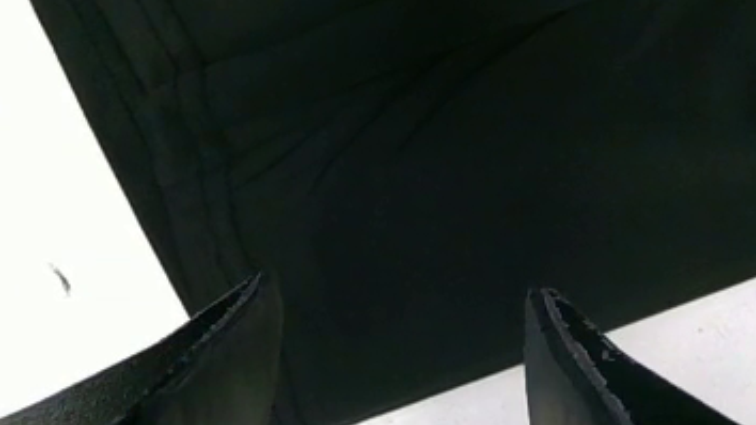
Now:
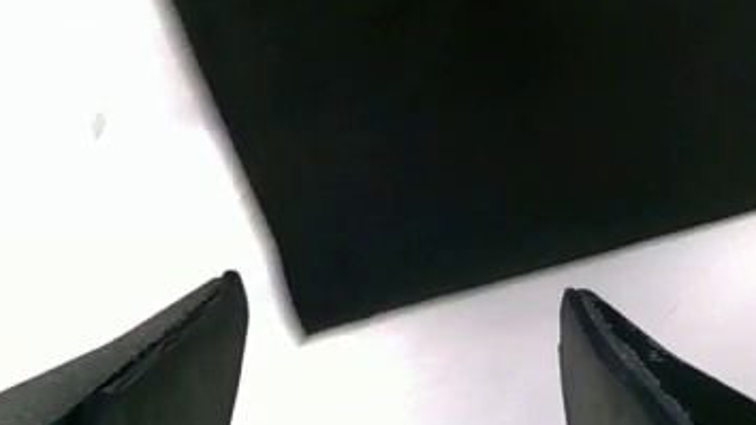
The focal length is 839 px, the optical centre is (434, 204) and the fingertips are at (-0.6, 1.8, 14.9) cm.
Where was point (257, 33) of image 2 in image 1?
[201, 201]
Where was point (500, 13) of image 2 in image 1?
[410, 167]
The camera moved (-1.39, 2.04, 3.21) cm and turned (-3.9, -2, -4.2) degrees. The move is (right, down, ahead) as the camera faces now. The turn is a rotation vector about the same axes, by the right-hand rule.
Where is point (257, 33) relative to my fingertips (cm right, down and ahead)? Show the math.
In image 1: (201, 201)
Lens distortion: small
Corrected for the turn = (201, 201) rotated by (3.9, 2, 4.2) degrees = (234, 128)
Parallax in y = 128 - 33 = 95 px
Pixels from centre = 128 - 204 = -76 px
Depth = (focal length · move down - pixels from centre · move ahead) / parallax = (839 · 2.04 - (-76) · 3.21) / 95 = (1711.56 - (-243.96)) / 95 = 1955.52 / 95 = 20.6 cm
Right of the camera = (x - centre x) · depth / focal length = (257 - 434) · 20.6 / 839 = -4.3 cm
Down from the camera = (y - centre y) · depth / focal length = (33 - 204) · 20.6 / 839 = -4.2 cm
Offset = (right, down, depth) - fingertips = (-4.3, -4.2, 20.6) - (-0.6, 1.8, 14.9) = (-3.7, -6.0, 5.7) cm
Would closing now pinch that exact spot? no
